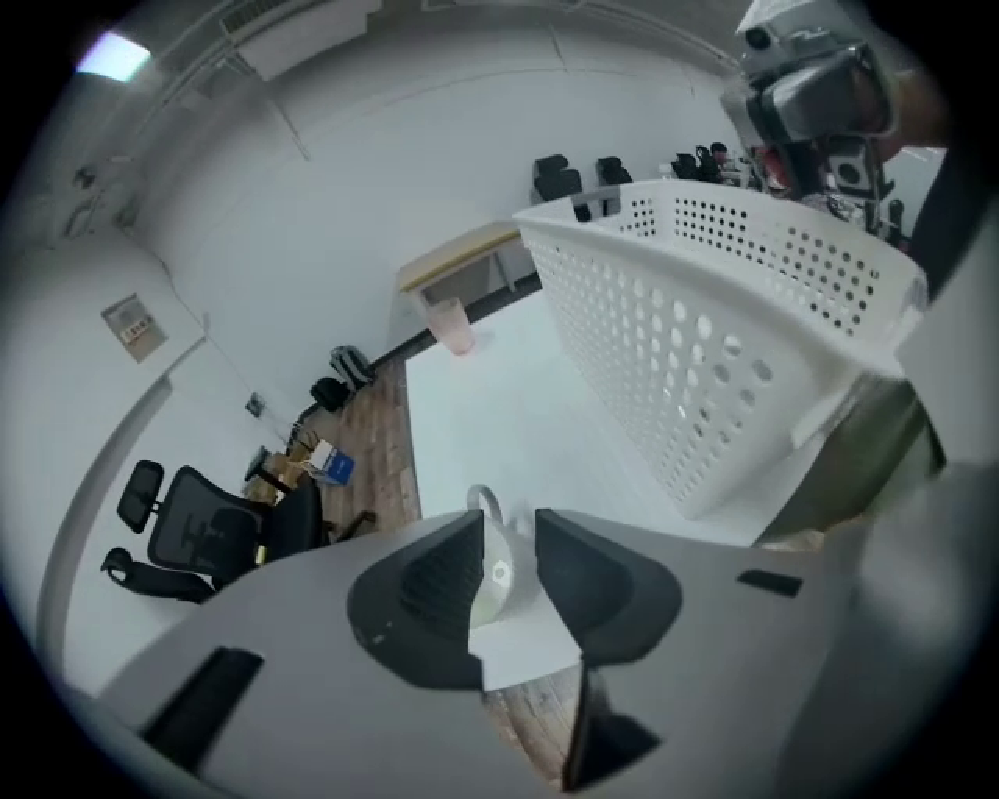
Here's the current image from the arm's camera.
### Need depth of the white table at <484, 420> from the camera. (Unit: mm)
346

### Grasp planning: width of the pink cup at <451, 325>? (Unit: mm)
70

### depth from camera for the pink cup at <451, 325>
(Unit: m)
0.419

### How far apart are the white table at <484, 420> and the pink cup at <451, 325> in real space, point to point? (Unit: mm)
195

